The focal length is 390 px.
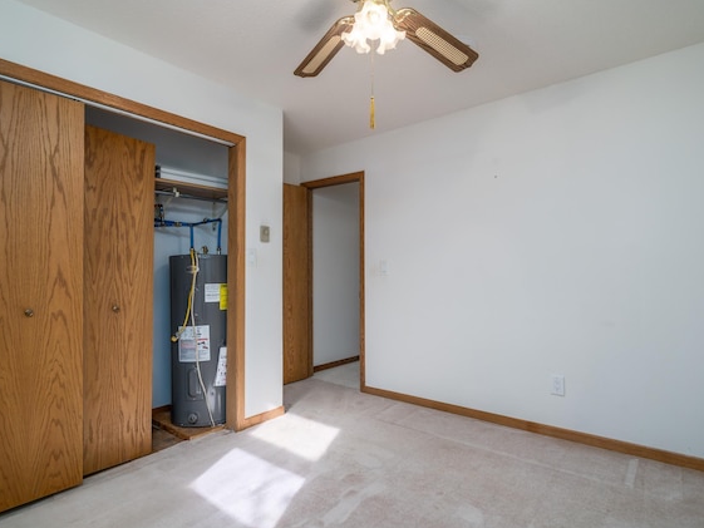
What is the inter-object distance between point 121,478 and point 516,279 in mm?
2722

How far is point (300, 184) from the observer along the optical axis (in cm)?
423

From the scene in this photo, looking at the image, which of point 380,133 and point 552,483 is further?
point 380,133

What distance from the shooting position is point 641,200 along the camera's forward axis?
7.58ft

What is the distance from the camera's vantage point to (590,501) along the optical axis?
72.1 inches

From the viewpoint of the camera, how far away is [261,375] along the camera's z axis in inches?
114

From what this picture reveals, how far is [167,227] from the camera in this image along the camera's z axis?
3.29m

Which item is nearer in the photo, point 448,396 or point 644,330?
point 644,330

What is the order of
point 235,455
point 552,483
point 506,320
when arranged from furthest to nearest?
point 506,320 > point 235,455 > point 552,483

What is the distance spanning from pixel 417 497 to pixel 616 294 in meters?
1.72

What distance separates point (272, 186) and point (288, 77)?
79 cm

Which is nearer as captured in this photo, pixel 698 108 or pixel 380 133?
pixel 698 108

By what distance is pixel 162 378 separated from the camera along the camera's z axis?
3210mm

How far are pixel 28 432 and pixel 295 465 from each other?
4.24ft

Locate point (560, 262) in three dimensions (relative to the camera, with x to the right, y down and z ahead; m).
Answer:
(1.41, -0.01, 2.59)

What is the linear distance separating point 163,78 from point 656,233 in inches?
123

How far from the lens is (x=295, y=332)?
4.06m

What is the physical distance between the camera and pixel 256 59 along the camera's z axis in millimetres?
2349

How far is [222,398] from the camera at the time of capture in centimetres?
284

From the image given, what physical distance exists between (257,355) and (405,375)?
1.31 meters

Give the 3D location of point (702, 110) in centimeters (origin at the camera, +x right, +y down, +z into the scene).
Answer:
(198, -87, 214)

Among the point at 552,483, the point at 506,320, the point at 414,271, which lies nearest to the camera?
the point at 552,483

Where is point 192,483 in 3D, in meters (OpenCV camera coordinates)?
(-0.83, 1.15, 2.05)
